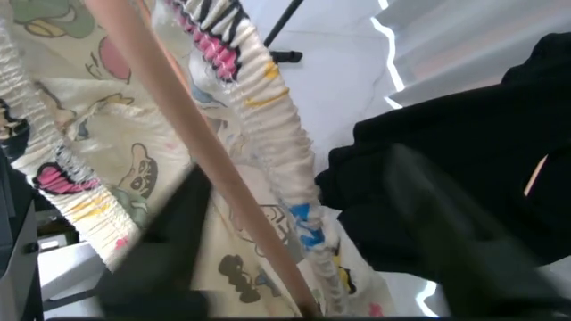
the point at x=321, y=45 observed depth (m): 1.30
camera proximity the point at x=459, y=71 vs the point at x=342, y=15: point at x=459, y=71
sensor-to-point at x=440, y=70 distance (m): 1.21
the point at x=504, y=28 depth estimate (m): 0.96
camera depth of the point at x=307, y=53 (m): 1.27
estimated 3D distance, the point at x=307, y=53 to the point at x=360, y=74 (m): 0.29
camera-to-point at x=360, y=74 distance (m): 1.36
